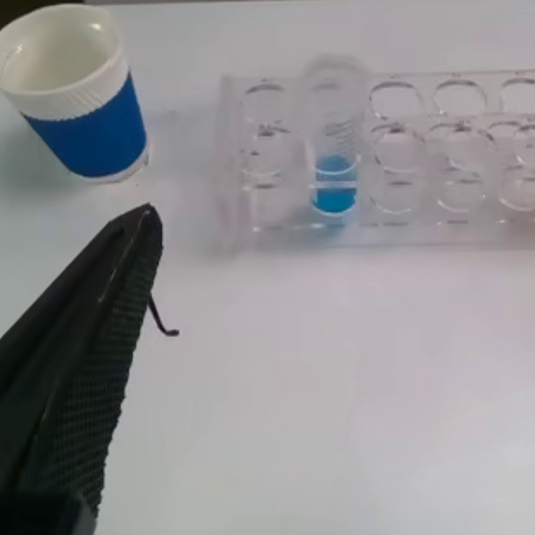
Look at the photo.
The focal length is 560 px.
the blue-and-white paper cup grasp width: 70 mm.
